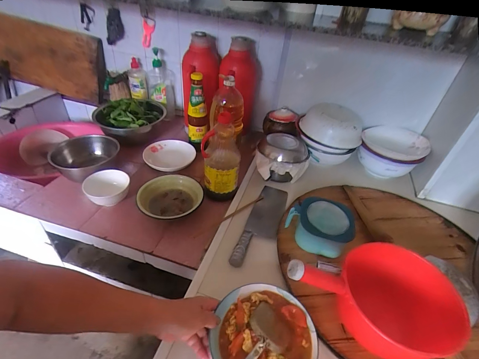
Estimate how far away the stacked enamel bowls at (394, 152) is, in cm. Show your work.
Edge pixels: (357, 151), (430, 151)
True span: about 23.8 cm
Span in pixels = 430 - 357 = 73 px
Focal length: about 270 px
Distance = focal length * true span / span in pixels = 270 * 23.8 / 73 = 88.0 cm
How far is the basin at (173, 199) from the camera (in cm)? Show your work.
Edge pixels: (136, 196), (203, 196)
True span: about 18.8 cm
Span in pixels = 203 - 136 = 67 px
Distance = focal length * true span / span in pixels = 270 * 18.8 / 67 = 75.8 cm
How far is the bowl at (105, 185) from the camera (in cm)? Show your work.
Edge pixels: (81, 187), (128, 187)
True span: about 13.1 cm
Span in pixels = 128 - 81 = 47 px
Distance = focal length * true span / span in pixels = 270 * 13.1 / 47 = 75.3 cm
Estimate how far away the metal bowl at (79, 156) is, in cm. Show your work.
Edge pixels: (57, 170), (116, 139)
True span: about 20.3 cm
Span in pixels = sqrt((116 - 57)^2 + (170 - 139)^2) = 67 px
Distance = focal length * true span / span in pixels = 270 * 20.3 / 67 = 81.8 cm
